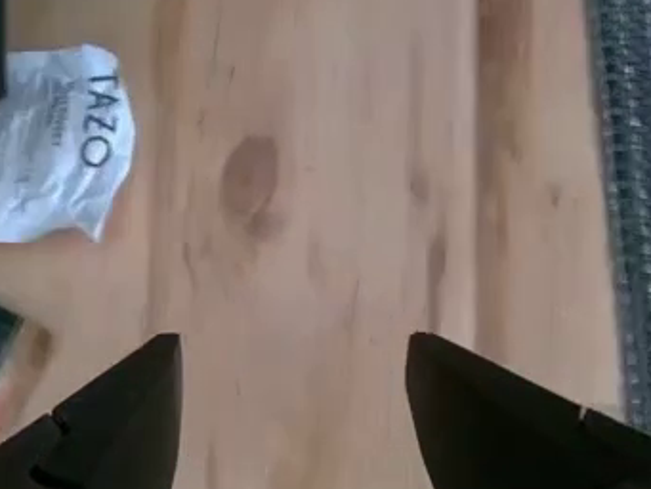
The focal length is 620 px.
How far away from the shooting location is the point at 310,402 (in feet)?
0.57

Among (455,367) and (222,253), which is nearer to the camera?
(455,367)

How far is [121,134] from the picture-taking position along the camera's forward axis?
0.602 ft

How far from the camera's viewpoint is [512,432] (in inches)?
2.99

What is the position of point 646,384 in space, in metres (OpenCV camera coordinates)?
(0.084, 0.037, 0.175)

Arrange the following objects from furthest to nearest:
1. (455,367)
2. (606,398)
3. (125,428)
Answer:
(606,398)
(455,367)
(125,428)

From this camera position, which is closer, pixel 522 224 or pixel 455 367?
pixel 455 367

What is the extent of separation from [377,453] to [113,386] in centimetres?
10.7

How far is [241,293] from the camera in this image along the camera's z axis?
0.584 feet

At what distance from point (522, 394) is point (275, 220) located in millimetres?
110

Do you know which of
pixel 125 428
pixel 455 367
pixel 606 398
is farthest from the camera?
pixel 606 398

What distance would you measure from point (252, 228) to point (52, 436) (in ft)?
0.39

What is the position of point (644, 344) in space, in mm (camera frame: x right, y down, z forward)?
(84, 27, 177)

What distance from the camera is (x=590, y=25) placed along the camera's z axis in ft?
0.63

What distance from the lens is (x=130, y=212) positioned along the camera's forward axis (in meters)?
0.18

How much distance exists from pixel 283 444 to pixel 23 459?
118 millimetres

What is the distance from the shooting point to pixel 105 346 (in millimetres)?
175

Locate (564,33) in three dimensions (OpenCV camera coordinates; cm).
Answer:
(6.9, -6.2, 19.3)

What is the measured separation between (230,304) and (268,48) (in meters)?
0.08

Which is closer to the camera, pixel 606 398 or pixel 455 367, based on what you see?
pixel 455 367

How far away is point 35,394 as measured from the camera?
17.2 cm

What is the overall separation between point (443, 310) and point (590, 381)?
0.04 meters

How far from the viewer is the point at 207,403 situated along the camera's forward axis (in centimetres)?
17.2
